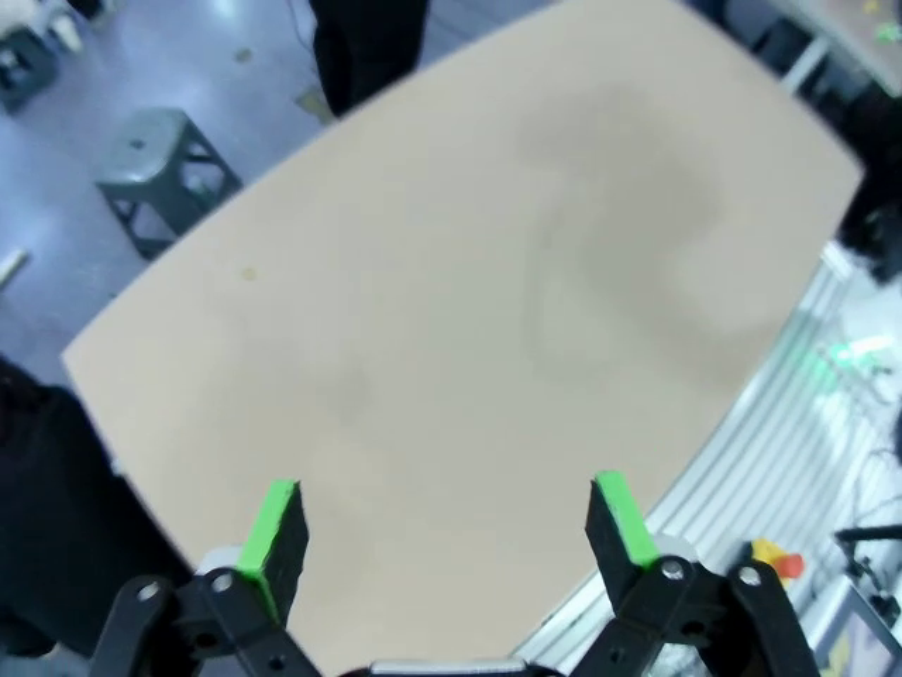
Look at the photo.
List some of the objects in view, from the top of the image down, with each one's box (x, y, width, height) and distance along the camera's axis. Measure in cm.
gray plastic stool: [96, 109, 145, 151], 110.7 cm
orange and yellow object: [750, 539, 55, 45], 53.2 cm

